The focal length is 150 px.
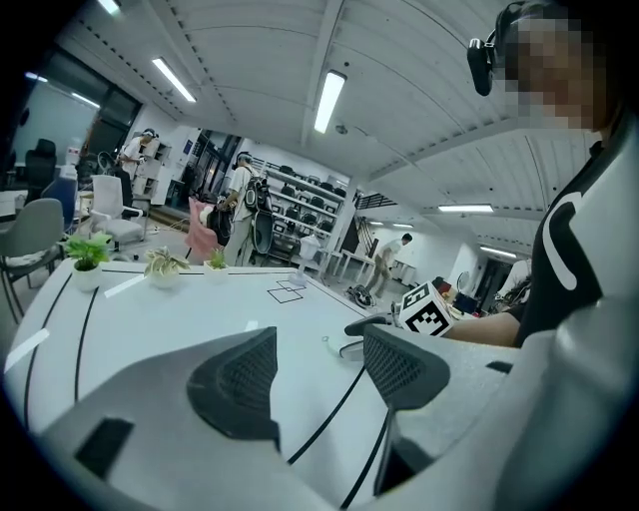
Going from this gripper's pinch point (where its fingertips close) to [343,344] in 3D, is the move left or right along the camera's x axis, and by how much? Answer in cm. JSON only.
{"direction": "right", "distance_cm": 4.5}

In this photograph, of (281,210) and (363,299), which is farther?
(281,210)

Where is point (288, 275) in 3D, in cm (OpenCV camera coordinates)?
(-13.5, 9.0, 60.4)

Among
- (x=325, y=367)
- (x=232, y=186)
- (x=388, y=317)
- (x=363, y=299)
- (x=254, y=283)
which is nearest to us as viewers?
(x=325, y=367)

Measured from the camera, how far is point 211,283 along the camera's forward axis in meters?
0.333

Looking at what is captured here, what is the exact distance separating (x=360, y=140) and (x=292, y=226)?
240.5 centimetres

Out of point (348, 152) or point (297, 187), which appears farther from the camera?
point (297, 187)

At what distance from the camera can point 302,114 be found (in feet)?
7.160

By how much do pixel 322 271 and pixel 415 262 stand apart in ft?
11.986

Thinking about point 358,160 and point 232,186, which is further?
point 358,160

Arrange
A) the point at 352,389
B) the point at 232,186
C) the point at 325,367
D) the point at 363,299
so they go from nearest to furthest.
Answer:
the point at 352,389 → the point at 325,367 → the point at 232,186 → the point at 363,299

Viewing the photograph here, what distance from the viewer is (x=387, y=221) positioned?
5407 millimetres

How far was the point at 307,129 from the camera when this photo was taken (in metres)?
2.405

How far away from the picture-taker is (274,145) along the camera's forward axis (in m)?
3.268

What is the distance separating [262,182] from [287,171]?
1.999m

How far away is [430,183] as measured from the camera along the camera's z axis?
9.020 feet

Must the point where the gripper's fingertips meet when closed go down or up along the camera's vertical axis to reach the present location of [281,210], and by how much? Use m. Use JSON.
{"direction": "up", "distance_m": 1.066}

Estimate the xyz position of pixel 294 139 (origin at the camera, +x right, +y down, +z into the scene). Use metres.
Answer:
(-0.667, -2.834, 3.169)

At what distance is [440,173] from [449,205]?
73.0cm

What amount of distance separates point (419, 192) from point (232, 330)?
4.543m

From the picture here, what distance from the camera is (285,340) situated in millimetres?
268

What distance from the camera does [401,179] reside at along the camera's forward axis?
3.225 m

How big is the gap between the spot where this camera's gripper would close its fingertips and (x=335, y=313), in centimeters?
37.0

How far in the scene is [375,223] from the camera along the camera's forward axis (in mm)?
5584

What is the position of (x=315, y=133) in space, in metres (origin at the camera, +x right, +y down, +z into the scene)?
(-0.130, -2.566, 2.702)

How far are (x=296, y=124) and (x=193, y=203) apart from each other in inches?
99.71

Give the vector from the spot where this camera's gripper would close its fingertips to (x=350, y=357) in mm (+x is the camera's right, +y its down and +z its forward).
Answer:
(46, 137, 132)
